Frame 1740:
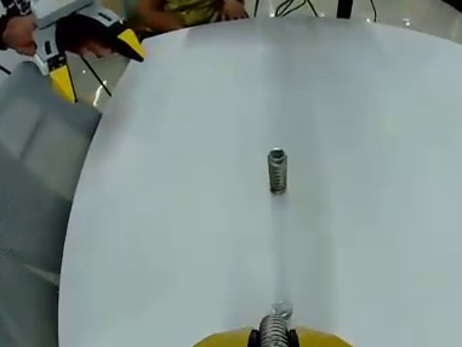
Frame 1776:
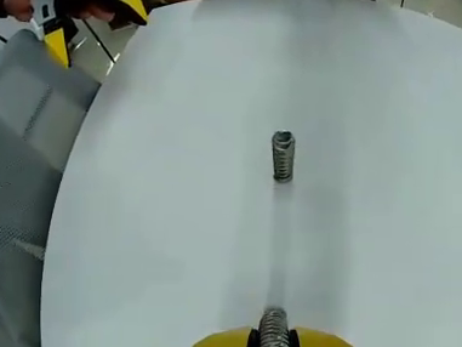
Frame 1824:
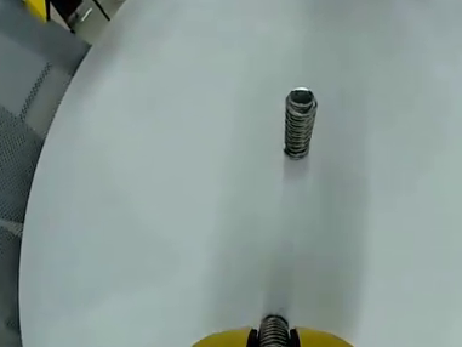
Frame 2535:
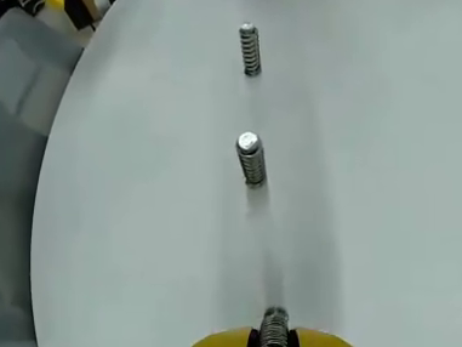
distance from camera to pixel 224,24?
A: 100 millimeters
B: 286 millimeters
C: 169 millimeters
B
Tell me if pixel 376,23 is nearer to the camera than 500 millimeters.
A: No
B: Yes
B
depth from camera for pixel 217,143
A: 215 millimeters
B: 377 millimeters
A
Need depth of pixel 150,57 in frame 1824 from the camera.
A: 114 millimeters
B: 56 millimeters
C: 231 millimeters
C
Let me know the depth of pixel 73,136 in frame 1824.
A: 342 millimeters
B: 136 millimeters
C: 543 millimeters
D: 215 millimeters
D
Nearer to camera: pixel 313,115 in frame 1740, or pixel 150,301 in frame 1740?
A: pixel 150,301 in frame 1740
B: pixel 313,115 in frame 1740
A
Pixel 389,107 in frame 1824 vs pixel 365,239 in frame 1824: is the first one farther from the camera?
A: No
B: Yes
B
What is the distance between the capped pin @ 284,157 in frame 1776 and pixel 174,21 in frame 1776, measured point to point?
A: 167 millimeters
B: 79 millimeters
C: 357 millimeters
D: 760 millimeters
C
